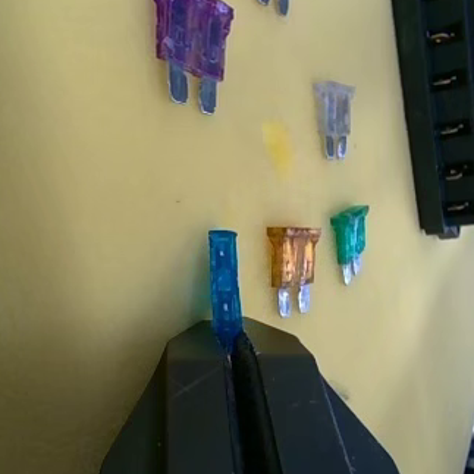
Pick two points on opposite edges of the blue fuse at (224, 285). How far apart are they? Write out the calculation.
True span ≈ 2.1 cm
Endpoints: (220, 229), (229, 350)
Apparent span = sqrt((229 - 220)^2 + (350 - 229)^2) = 121 px
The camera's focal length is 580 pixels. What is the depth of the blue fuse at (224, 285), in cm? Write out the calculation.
Distance from the camera = focal length * true span / apparent span = 580 * 2.1 / 121 = 10.1 cm
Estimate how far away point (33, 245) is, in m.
0.072
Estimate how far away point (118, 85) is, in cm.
8.5
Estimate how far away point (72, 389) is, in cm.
7.6
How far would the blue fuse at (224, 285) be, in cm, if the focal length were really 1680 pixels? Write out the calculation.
Distance from the camera = focal length * true span / apparent span = 1680 * 2.1 / 121 = 29.2 cm
